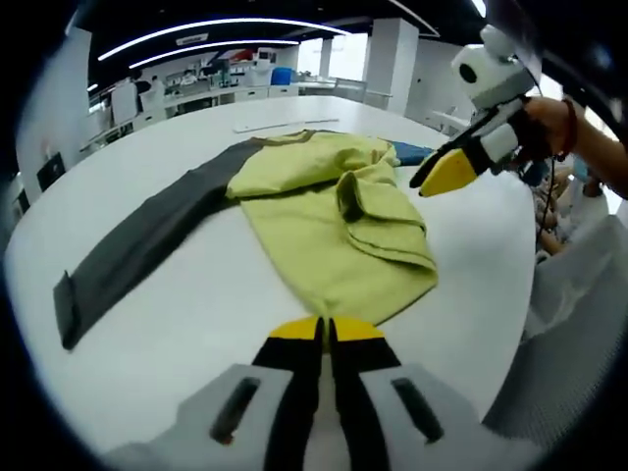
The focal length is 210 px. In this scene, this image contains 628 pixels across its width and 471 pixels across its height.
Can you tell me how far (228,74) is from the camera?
3.736m

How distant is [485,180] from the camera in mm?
365

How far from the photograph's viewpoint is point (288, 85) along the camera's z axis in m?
2.016

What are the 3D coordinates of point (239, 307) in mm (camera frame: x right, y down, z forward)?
(-56, 52, 126)

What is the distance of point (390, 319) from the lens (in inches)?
5.02

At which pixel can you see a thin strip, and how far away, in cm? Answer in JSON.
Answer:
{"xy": [285, 125], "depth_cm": 46.2}

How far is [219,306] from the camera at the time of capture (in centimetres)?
12.4

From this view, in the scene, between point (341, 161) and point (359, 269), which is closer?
point (359, 269)

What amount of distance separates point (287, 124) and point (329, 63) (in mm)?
5824

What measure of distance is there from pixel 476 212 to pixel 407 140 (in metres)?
0.297

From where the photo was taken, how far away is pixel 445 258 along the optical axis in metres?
0.173

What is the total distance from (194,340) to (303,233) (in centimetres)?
12.2

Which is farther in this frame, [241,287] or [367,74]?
[367,74]

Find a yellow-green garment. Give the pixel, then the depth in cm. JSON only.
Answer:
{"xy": [342, 230], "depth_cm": 18.2}

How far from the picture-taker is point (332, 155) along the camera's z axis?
8.95 inches

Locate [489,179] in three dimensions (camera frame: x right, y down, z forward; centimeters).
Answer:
(41.3, -13.1, 37.9)

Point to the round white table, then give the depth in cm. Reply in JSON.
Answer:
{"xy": [177, 314], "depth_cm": 11.3}

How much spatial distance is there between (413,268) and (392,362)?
0.334 feet

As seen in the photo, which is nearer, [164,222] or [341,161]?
[164,222]

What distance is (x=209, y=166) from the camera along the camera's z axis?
0.873 feet
